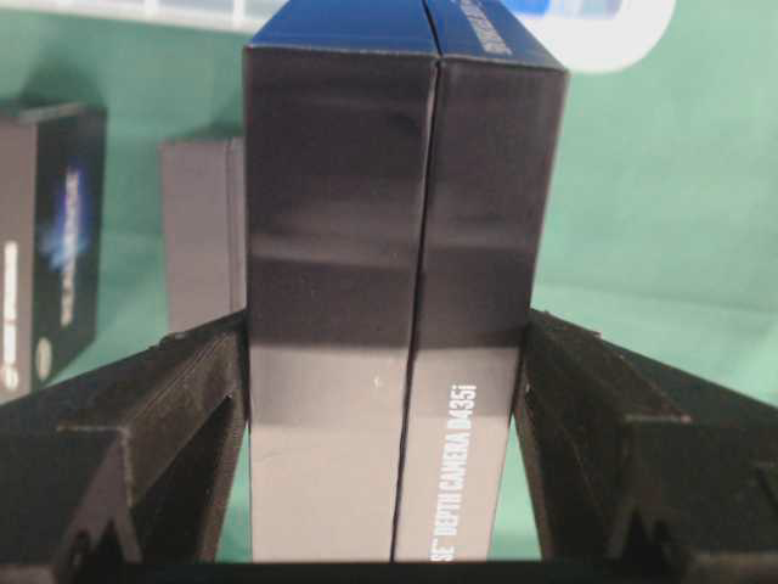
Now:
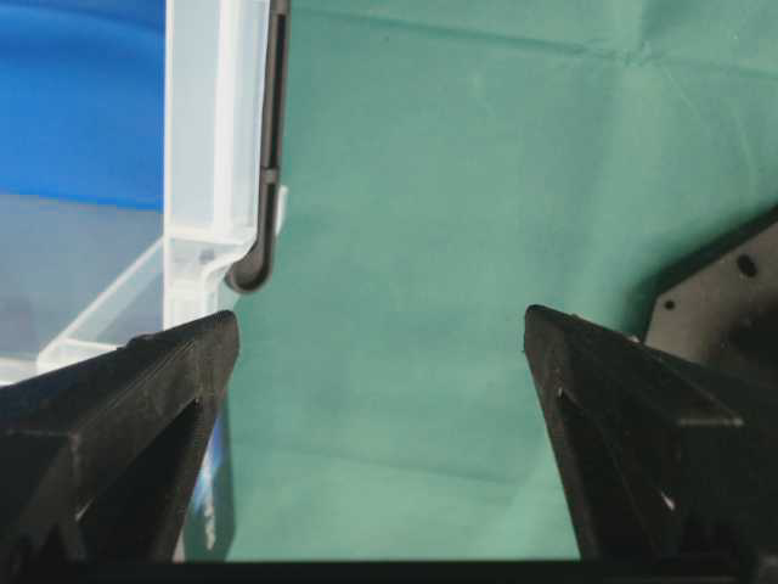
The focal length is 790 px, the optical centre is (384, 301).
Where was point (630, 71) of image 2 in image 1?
out of view
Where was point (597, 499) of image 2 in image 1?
on the gripper
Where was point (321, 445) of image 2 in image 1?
[580, 278]
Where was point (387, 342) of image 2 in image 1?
[658, 162]
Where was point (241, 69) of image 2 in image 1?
out of view
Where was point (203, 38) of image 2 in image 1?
out of view
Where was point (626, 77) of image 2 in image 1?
out of view
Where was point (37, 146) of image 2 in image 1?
out of view
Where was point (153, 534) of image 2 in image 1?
on the gripper
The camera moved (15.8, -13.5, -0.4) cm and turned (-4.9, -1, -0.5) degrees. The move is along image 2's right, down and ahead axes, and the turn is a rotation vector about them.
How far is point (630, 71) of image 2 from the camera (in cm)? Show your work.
In image 1: out of view, so can't triangulate
Estimated depth ≈ 36.9 cm
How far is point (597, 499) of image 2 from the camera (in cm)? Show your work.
In image 1: it moves with the camera, so can't triangulate
Estimated depth ≈ 12.3 cm
